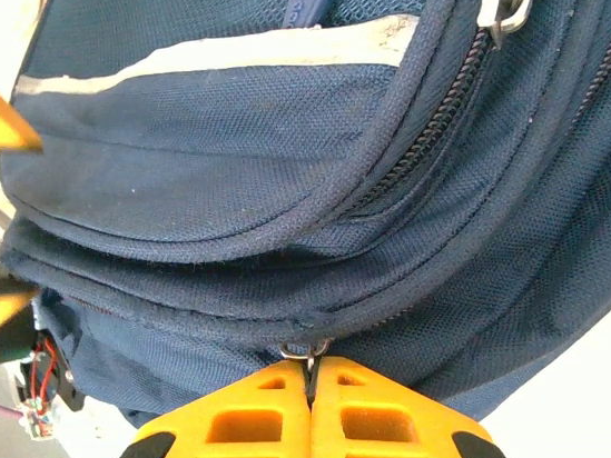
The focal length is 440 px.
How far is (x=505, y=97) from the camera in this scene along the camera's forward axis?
0.080m

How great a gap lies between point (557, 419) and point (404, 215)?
0.129m

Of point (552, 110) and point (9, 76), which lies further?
point (9, 76)

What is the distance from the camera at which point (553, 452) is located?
161 mm

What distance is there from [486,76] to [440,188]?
0.073ft

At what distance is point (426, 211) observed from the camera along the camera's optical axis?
84mm

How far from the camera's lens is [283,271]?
9.2 centimetres

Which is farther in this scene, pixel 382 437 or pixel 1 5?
pixel 1 5

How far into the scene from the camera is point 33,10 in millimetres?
411

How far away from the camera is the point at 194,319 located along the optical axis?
92mm

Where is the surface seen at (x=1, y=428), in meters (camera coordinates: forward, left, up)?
(0.476, 0.329, -0.216)

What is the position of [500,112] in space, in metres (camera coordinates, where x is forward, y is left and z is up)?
(0.080, -0.037, 0.022)

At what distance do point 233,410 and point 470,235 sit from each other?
5.2cm

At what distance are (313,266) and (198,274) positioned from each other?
0.088 ft

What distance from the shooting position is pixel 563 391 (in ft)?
0.518

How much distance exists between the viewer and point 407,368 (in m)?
0.095

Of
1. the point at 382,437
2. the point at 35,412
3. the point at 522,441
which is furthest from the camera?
the point at 35,412
